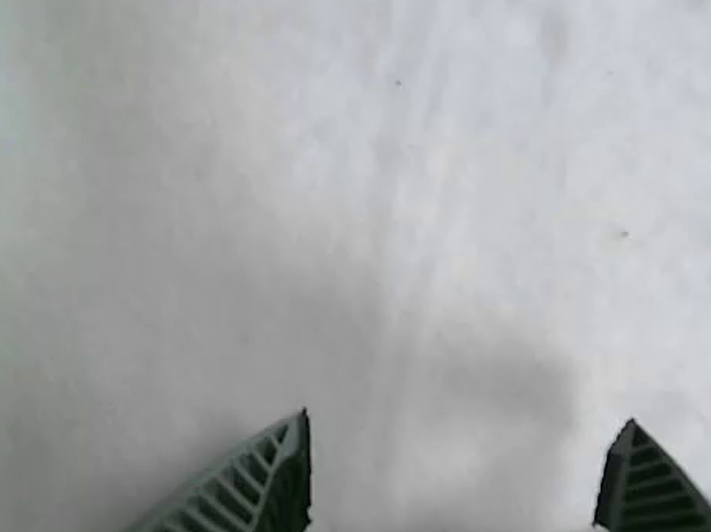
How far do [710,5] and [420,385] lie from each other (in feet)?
0.28

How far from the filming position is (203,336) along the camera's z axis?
149 mm

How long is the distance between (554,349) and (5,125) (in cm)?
12.7

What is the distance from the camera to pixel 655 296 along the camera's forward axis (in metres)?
0.13

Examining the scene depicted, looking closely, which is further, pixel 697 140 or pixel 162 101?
pixel 162 101

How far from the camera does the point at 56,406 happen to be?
0.16 metres

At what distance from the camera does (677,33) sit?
4.98 inches

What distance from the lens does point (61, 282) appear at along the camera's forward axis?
156 mm

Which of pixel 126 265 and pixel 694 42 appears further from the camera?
pixel 126 265

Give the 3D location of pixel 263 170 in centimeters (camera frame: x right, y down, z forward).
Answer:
(-1.9, -1.9, 14.5)

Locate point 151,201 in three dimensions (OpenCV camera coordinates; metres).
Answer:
(-0.043, -0.014, 0.151)

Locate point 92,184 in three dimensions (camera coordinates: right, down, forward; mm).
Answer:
(-57, -18, 154)

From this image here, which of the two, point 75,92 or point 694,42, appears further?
point 75,92

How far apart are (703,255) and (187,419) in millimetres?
107

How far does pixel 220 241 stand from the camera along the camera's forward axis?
0.15 metres

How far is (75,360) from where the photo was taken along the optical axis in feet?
0.51

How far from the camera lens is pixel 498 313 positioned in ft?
0.44

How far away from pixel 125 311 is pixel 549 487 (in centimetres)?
9.5

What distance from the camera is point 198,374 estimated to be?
149mm

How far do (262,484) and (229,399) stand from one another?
45 mm

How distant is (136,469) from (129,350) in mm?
26
